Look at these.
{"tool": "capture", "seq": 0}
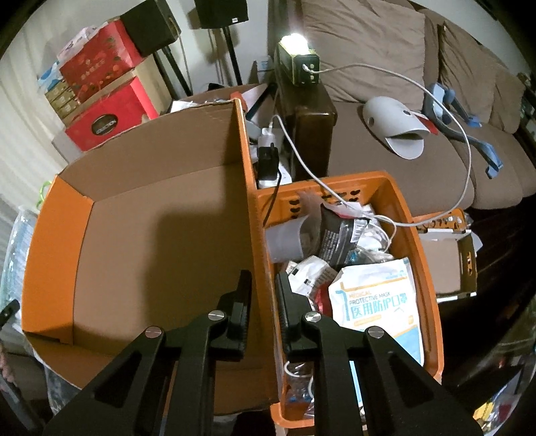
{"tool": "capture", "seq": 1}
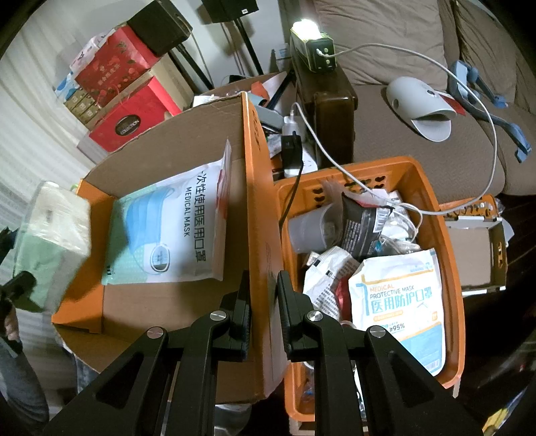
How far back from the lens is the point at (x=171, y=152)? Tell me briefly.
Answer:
Estimated at 23.7 cm.
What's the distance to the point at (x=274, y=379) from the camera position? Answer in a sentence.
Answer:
It's roughly 8.9 cm from the lens.
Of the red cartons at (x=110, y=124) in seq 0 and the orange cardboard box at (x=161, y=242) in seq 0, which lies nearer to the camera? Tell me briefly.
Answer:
The orange cardboard box, I think.
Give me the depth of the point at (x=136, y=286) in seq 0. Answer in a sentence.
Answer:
Its depth is about 19.7 cm.
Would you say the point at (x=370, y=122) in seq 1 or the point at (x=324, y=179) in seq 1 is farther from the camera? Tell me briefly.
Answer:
The point at (x=370, y=122) in seq 1, I'd say.
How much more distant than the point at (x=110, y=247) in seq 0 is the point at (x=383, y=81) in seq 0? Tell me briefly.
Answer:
Just about 29.2 cm.
